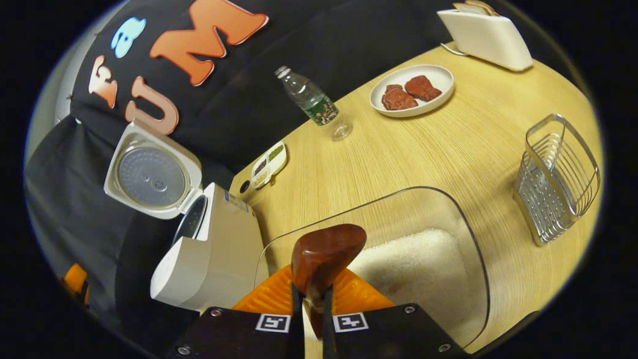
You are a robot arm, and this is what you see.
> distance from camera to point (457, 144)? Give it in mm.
232
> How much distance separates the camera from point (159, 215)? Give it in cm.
41
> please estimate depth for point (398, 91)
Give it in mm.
374
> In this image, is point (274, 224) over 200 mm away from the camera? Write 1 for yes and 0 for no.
1
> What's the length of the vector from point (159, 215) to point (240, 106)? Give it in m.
0.48
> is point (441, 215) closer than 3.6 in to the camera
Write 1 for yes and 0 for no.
0
